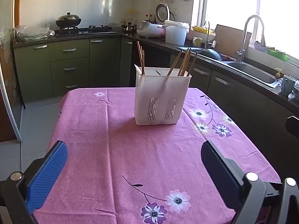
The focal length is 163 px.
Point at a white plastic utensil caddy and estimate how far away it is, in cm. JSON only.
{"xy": [162, 99], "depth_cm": 43.1}
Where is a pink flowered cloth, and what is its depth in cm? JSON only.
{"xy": [109, 162], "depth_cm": 34.1}
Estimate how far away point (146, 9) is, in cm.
205.8
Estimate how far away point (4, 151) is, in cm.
105.5
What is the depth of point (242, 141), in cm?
41.4
